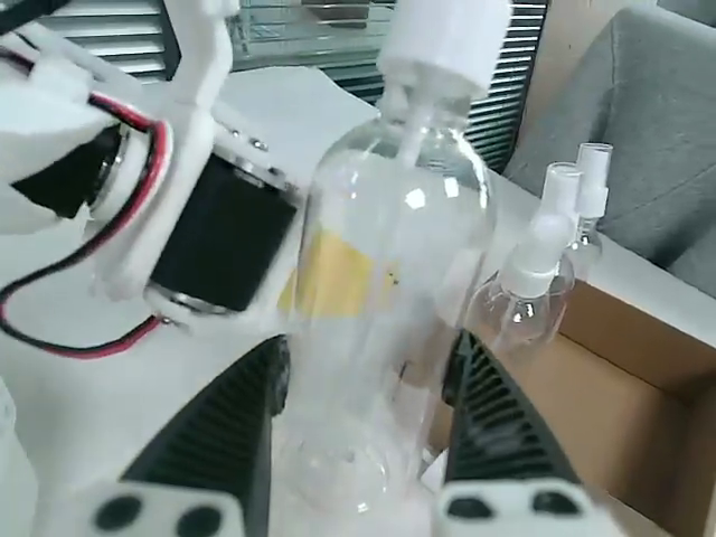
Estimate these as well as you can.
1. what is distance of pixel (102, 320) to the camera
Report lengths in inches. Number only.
14.4
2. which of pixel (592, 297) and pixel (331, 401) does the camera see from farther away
pixel (592, 297)
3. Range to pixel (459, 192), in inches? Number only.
4.1
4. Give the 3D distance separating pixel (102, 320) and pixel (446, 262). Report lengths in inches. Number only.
13.2
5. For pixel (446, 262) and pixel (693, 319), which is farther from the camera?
pixel (693, 319)
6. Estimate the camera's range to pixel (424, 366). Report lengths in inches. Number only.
4.8
